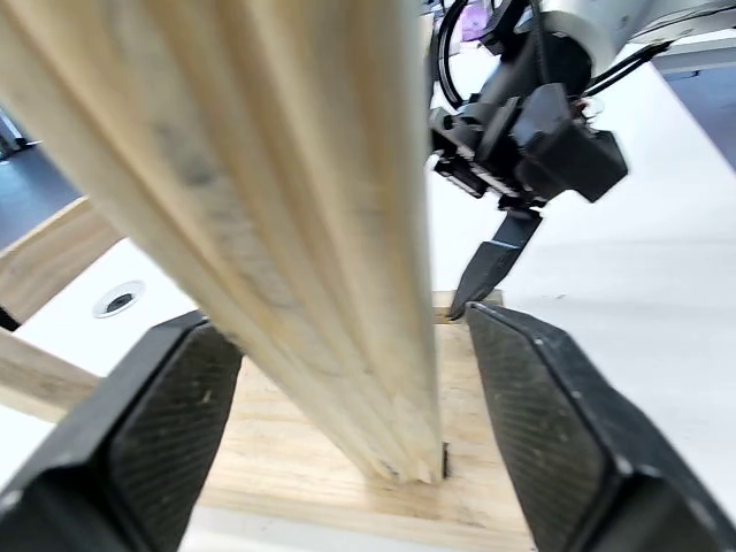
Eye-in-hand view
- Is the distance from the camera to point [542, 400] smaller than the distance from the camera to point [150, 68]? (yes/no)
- No.
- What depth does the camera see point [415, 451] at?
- It's 13.0 centimetres away.
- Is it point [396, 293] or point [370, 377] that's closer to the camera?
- Point [396, 293] is the nearer one.
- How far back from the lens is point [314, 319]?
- 6.5 centimetres.
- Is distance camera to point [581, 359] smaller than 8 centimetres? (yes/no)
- Yes.
